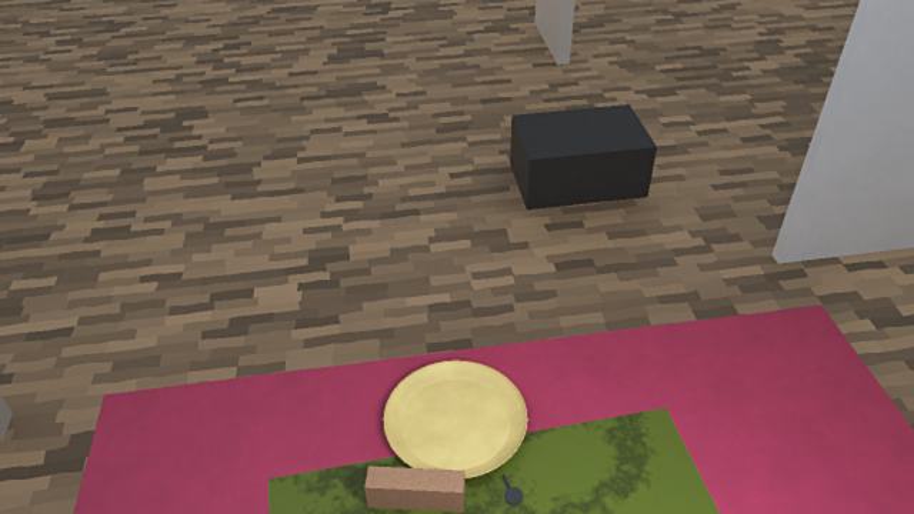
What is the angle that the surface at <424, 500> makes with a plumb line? 0 deg
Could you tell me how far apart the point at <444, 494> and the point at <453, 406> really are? 198 millimeters
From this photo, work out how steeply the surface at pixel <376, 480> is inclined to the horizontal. 2 deg
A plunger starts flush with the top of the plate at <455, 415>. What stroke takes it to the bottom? 18 millimeters
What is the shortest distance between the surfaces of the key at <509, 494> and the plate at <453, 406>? 15 millimeters
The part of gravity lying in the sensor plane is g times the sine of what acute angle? 49 deg
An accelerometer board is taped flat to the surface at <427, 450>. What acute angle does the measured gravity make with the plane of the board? 90 deg
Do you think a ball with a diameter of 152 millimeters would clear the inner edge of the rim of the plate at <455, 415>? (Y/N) Y
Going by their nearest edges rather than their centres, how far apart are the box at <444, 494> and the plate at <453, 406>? 7 millimeters
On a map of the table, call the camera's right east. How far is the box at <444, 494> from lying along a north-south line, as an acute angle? 85 deg
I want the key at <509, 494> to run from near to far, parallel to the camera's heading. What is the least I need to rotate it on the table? 39 deg
